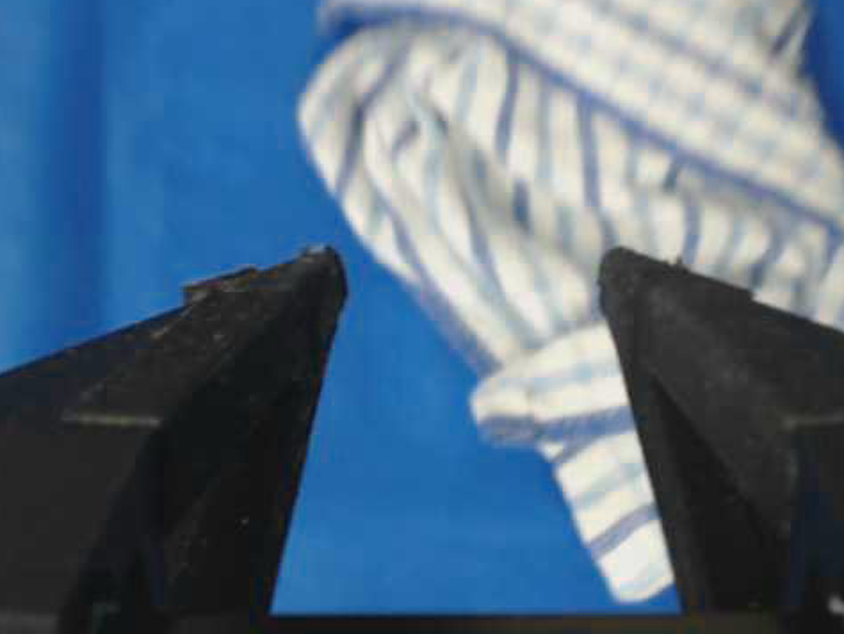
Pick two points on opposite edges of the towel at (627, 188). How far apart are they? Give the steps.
Physical span ≈ 14.1 cm
Edges: (431, 314), (807, 75)
Span in pixels = √((807 − 431)² + (314 − 75)²) = 446 px
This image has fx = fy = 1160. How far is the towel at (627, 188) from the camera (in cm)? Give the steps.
Depth = focal length × physical span ÷ span in pixels = 1160 × 14.1 ÷ 446 = 36.7 cm
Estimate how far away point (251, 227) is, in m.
0.35
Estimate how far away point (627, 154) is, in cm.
35.6
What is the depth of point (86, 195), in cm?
35.3
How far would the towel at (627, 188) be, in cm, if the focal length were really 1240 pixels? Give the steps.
Depth = focal length × physical span ÷ span in pixels = 1240 × 14.1 ÷ 446 = 39.2 cm
